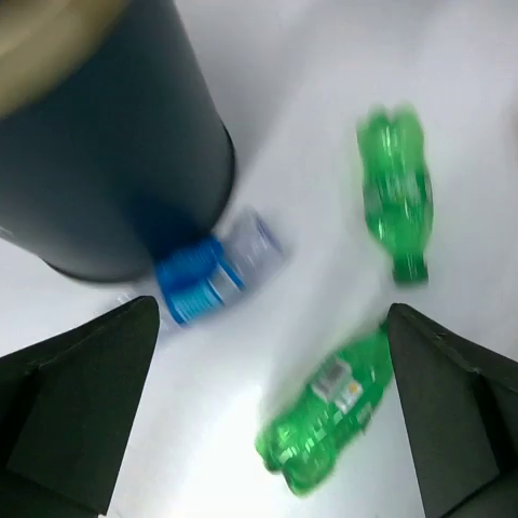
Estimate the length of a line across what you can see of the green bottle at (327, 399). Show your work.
Real size ≈ 5.2 cm
Edge pixels: (308, 382), (362, 430)
Size in pixels = √((362 − 308)² + (430 − 382)²) = 72 px
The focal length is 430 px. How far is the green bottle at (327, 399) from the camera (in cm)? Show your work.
Distance = focal length × real size ÷ size in pixels = 430 × 5.2 ÷ 72 = 31.1 cm
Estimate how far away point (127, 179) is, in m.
0.274
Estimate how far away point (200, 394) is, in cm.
37.4
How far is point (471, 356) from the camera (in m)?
0.093
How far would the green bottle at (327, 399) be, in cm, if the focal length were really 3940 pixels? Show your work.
Distance = focal length × real size ÷ size in pixels = 3940 × 5.2 ÷ 72 = 284.6 cm
